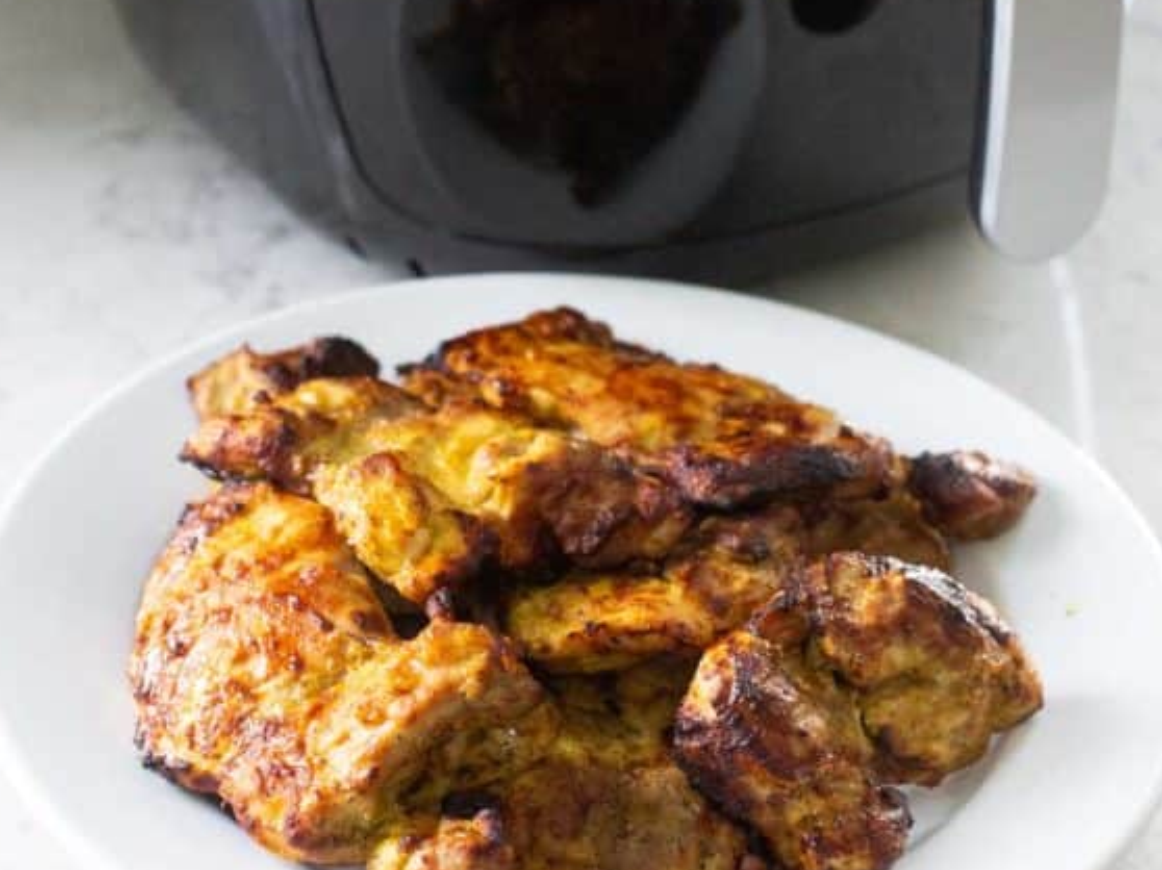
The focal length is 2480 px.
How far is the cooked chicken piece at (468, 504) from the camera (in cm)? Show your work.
Opposite edges: (198, 422), (657, 555)
Physical size ≈ 10.3 cm
Size in pixels = sqrt((657 - 198)^2 + (555 - 422)^2) = 478 px
Distance from the camera = focal length * physical size / size in pixels = 2480 * 10.3 / 478 = 53.4 cm
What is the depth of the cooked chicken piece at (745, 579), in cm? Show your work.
Opposite edges: (524, 653), (922, 515)
Physical size ≈ 8.9 cm
Size in pixels = sqrt((922 - 524)^2 + (653 - 515)^2) = 421 px
Distance from the camera = focal length * physical size / size in pixels = 2480 * 8.9 / 421 = 52.4 cm
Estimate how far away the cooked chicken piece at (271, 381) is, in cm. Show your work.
Opposite edges: (188, 395), (366, 349)
Physical size ≈ 4.5 cm
Size in pixels = sqrt((366 - 188)^2 + (395 - 349)^2) = 184 px
Distance from the camera = focal length * physical size / size in pixels = 2480 * 4.5 / 184 = 60.7 cm
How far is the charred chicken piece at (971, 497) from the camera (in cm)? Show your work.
Opposite edges: (908, 489), (1035, 489)
Physical size ≈ 3.0 cm
Size in pixels = 1035 - 908 = 127 px
Distance from the camera = focal length * physical size / size in pixels = 2480 * 3.0 / 127 = 58.6 cm
